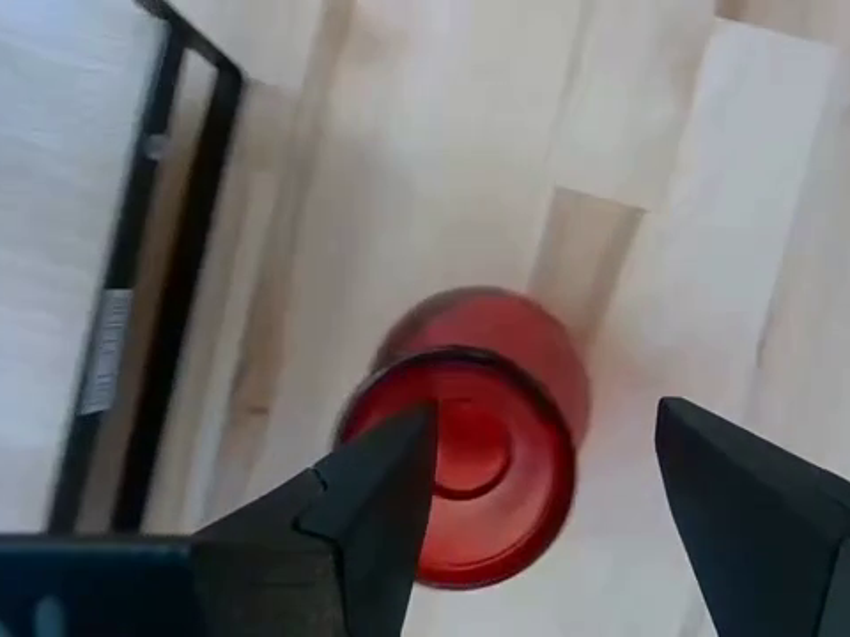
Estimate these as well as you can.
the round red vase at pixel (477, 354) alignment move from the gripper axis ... Left by 1.5 cm / up by 1.5 cm
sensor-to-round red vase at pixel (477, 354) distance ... 10.4 cm
